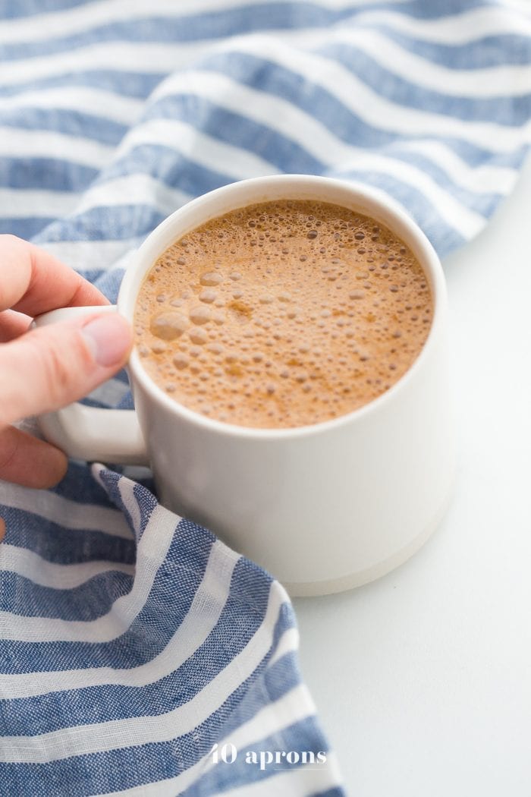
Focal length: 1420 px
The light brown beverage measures 7.7 centimeters across.
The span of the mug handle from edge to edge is 2.5 centimeters.
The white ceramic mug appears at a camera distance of 34.6 centimeters.
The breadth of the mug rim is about 8.1 centimeters.
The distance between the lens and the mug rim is 39.2 centimeters.
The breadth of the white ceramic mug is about 9.0 centimeters.
